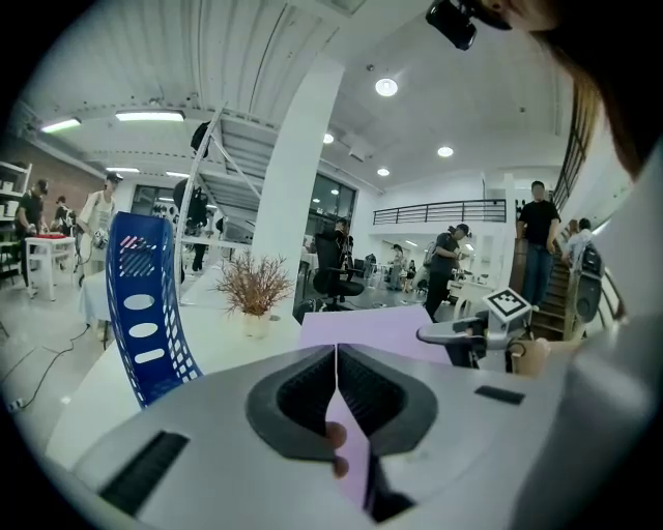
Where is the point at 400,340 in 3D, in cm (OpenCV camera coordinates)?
(11.0, 12.2, 23.4)

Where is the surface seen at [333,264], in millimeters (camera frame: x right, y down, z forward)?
(-9, -27, 1980)

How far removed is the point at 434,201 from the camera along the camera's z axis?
5324 millimetres

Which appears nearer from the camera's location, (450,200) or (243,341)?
(243,341)

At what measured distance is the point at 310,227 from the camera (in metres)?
6.581

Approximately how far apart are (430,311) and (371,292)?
2.071 m

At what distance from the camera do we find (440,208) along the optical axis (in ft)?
16.823

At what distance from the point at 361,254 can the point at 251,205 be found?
6.355 metres

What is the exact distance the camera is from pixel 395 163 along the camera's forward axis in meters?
5.642

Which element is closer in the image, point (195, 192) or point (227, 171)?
point (195, 192)

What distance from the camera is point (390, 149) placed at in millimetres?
5014

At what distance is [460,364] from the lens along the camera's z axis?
17.8 cm

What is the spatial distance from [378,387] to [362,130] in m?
6.606

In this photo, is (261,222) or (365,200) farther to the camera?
(365,200)

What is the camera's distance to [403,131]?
13.320ft

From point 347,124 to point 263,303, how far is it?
20.800 feet

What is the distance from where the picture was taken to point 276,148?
2.279 ft
